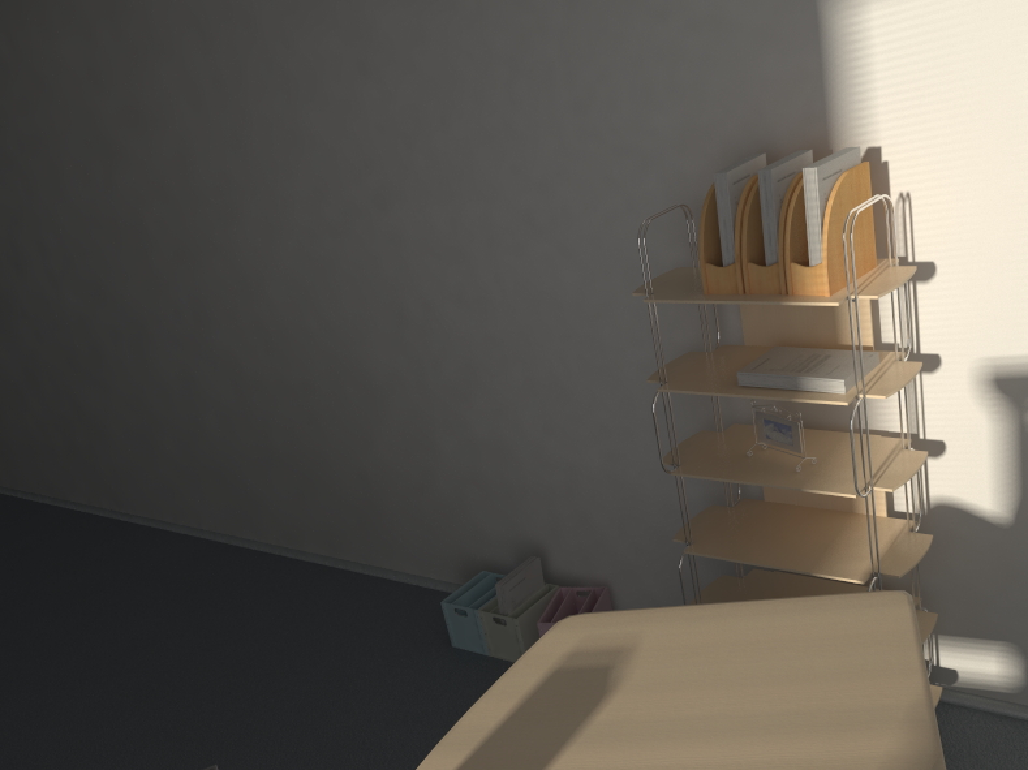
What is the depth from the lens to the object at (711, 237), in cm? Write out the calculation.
Edges: (716, 189), (718, 295)
Physical size across the line of sight ≈ 27.0 cm
Apparent size = √((718 − 716)² + (295 − 189)²) = 106 px
Focal length ≈ 1160 px
Depth = focal length × physical size ÷ apparent size = 1160 × 27.0 ÷ 106 = 295.5 cm
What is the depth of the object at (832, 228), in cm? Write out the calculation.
Edges: (843, 172), (843, 289)
Physical size across the line of sight ≈ 28.2 cm
Apparent size = 289 − 172 = 117 px
Depth = focal length × physical size ÷ apparent size = 1160 × 28.2 ÷ 117 = 279.6 cm
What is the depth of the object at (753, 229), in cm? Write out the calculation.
Edges: (758, 178), (746, 293)
Physical size across the line of sight ≈ 28.6 cm
Apparent size = √((758 − 746)² + (293 − 178)²) = 116 px
Depth = focal length × physical size ÷ apparent size = 1160 × 28.6 ÷ 116 = 286.0 cm
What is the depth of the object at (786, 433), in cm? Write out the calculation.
Edges: (747, 456), (810, 456)
Physical size across the line of sight ≈ 17.0 cm
Apparent size = 810 − 747 = 63 px
Depth = focal length × physical size ÷ apparent size = 1160 × 17.0 ÷ 63 = 313.0 cm
